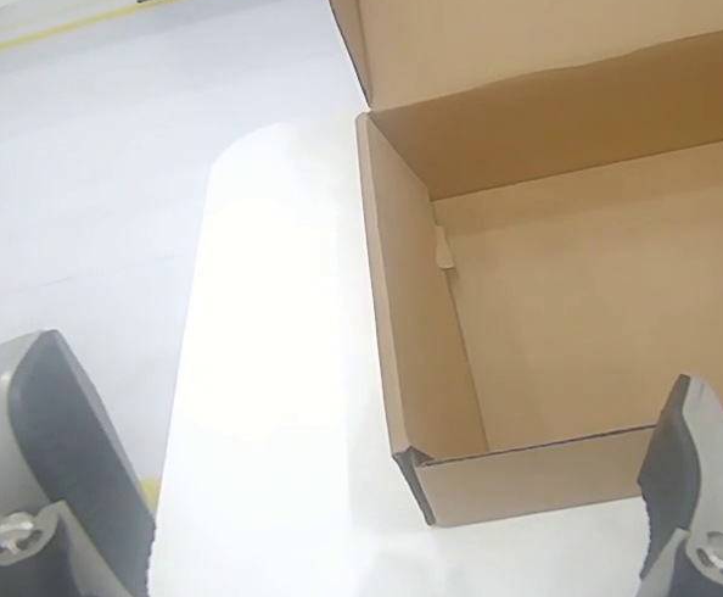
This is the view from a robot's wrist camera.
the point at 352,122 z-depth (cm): 45.0
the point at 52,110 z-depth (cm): 227.0
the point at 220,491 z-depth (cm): 27.6
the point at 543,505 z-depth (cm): 22.5
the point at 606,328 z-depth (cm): 28.2
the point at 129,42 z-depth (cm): 253.4
